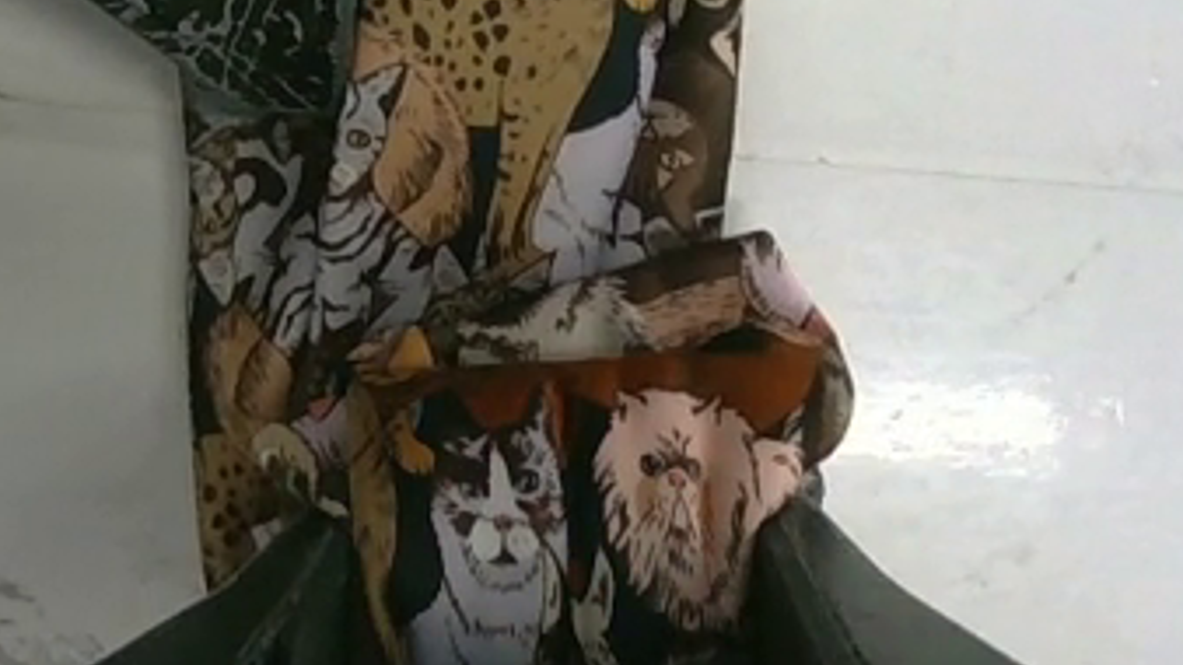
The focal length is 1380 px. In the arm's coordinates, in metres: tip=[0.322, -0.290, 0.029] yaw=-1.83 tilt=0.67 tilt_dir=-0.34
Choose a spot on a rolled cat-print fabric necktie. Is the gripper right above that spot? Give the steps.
Rolled cat-print fabric necktie: pixel (558, 190)
Where the gripper would land: (561, 507)
Gap right in the picture: about 0.000 m
Gap up in the picture: about 0.033 m
Picture right, in the arm's axes = (cos(yaw), sin(yaw)) = (cos(-1.83), sin(-1.83)) = (-0.256, -0.967)
Picture up, in the arm's axes = (-sin(yaw), cos(yaw)) = (0.967, -0.256)
Move = gap right * picture right + gap up * picture up = 0.000 * (-0.256, -0.967) + 0.033 * (0.967, -0.256) = (0.032, -0.008) m
Target = tip + move = (0.322, -0.290) + (0.032, -0.008) = (0.354, -0.298) m
Length of the move = sqrt(0.032^2 + (-0.008)^2) = 0.033 m
Lined up (within 0.02 m)? 0.033 >= 0.02, so no
